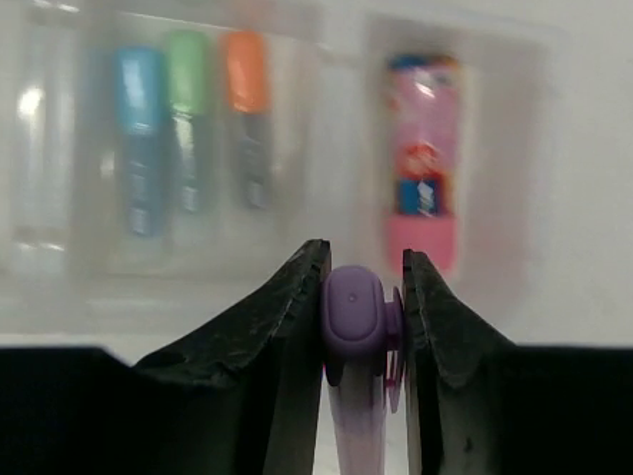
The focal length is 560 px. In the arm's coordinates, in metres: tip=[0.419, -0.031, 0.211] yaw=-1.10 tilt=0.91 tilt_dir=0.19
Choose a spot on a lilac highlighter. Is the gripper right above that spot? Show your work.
Lilac highlighter: pixel (362, 324)
Going straight down, the gripper lands at: (272, 217)
Offset right in the image ≈ -0.009 m, after correcting for the viewing angle (in raw pixels, the point is right of the landing spot)
Offset up in the image ≈ -0.010 m
Image right, in the arm's axes = (cos(yaw), sin(yaw)) = (cos(-1.10), sin(-1.10)) = (0.454, -0.891)
Image up, in the arm's axes = (-sin(yaw), cos(yaw)) = (0.891, 0.454)
Move = offset right · image right + offset up · image up = -0.009 · (0.454, -0.891) + (-0.010) · (0.891, 0.454) = (-0.013, 0.003) m
New position = tip + move = (0.419, -0.031) + (-0.013, 0.003) = (0.406, -0.028) m
Distance to move = √((-0.013)² + 0.003²) = 0.013 m
Lined up (within 0.02 m)? 0.013 < 0.02, so yes
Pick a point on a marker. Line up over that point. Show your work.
Marker: pixel (139, 90)
Going straight down, the gripper lands at: (272, 217)
Offset right in the image ≈ -0.071 m
Offset up in the image ≈ 0.066 m
Image right, in the arm's axes = (cos(yaw), sin(yaw)) = (cos(-1.10), sin(-1.10)) = (0.454, -0.891)
Image up, in the arm's axes = (-sin(yaw), cos(yaw)) = (0.891, 0.454)
Move = offset right · image right + offset up · image up = -0.071 · (0.454, -0.891) + 0.066 · (0.891, 0.454) = (0.027, 0.093) m
New position = tip + move = (0.419, -0.031) + (0.027, 0.093) = (0.446, 0.062) m
Distance to move = √(0.027² + 0.093²) = 0.097 m
Lined up before the move (within 0.02 m)? 0.097 ≥ 0.02, so no
